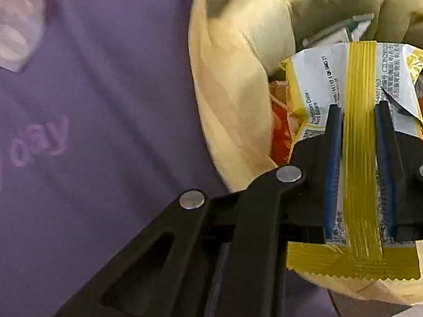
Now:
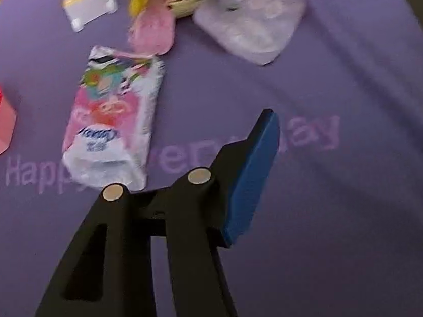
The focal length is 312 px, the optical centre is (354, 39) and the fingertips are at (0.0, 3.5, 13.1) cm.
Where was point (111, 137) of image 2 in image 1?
out of view
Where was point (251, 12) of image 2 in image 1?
[8, 19]
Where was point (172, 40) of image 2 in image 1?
out of view
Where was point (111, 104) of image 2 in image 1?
out of view
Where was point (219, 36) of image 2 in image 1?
out of view
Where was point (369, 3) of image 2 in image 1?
out of view
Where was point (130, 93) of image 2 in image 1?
out of view
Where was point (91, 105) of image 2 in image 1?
out of view
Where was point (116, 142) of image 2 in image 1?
out of view
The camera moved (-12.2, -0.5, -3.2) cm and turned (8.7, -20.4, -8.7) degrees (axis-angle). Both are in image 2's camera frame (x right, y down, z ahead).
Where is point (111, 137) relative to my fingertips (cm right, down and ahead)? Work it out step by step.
In image 1: out of view, so can't triangulate
Depth by eye: about 14.3 cm
Right of the camera: about -15.2 cm
Down from the camera: about 6.1 cm
From the fingertips = (right, down, depth) - fingertips = (-15.2, 6.1, 14.3) - (0.0, 3.5, 13.1) = (-15.2, 2.6, 1.2) cm
Between the fingers? no
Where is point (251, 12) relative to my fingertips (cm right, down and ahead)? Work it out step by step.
In image 1: (8, 19)
Lens distortion: too large to triangulate
Depth by eye: about 23.3 cm
Right of the camera: about -8.1 cm
Down from the camera: about -2.1 cm
From the fingertips = (right, down, depth) - fingertips = (-8.1, -2.1, 23.3) - (0.0, 3.5, 13.1) = (-8.1, -5.6, 10.2) cm
Between the fingers? no
